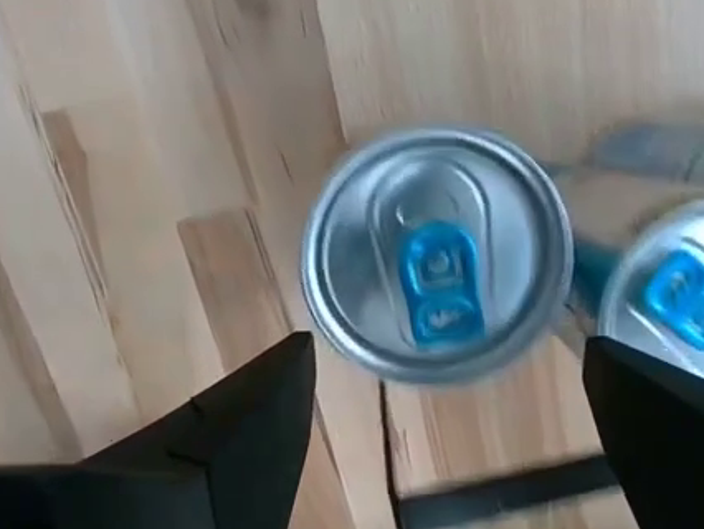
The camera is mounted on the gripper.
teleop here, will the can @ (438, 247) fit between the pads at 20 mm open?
No
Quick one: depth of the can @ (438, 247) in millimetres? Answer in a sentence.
From the viewpoint of this photo, the can @ (438, 247) is 102 mm away.
